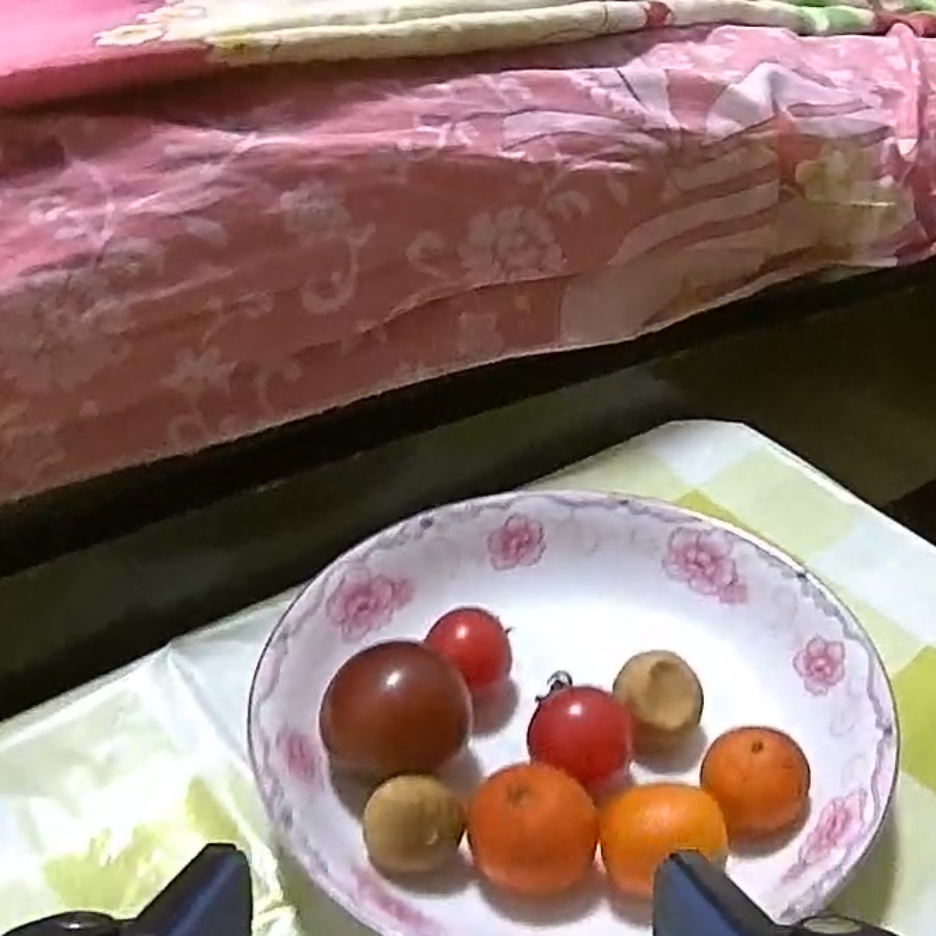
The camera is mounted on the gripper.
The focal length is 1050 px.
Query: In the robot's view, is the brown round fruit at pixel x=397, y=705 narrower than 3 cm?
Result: no
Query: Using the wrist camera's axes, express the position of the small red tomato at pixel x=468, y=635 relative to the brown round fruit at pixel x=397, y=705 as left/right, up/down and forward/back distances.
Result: 1.9 cm right, 1.8 cm up, 3.4 cm forward
